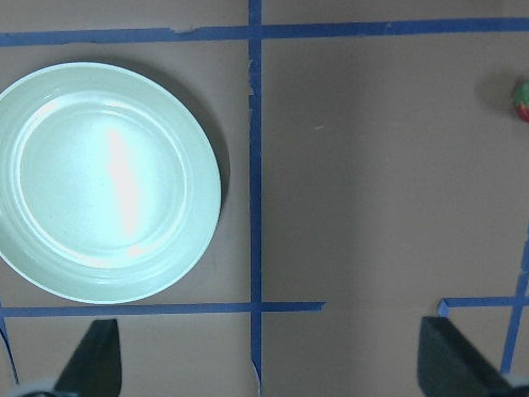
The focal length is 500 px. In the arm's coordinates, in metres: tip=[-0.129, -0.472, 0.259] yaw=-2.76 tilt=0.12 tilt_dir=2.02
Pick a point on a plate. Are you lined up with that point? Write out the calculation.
Plate: pixel (94, 186)
Going straight down, the gripper lands at: (249, 154)
Offset right in the image ≈ -0.127 m
Offset up in the image ≈ -0.022 m
Image right, in the arm's axes = (cos(yaw), sin(yaw)) = (cos(-2.76), sin(-2.76)) = (-0.928, -0.372)
Image up, in the arm's axes = (-sin(yaw), cos(yaw)) = (0.372, -0.928)
Move = offset right × image right + offset up × image up = -0.127 × (-0.928, -0.372) + (-0.022) × (0.372, -0.928) = (0.110, 0.068) m
New position = tip + move = (-0.129, -0.472) + (0.110, 0.068) = (-0.019, -0.404) m
Distance to move = √(0.110² + 0.068²) = 0.129 m
Lined up (within 0.02 m)? 0.129 ≥ 0.02, so no
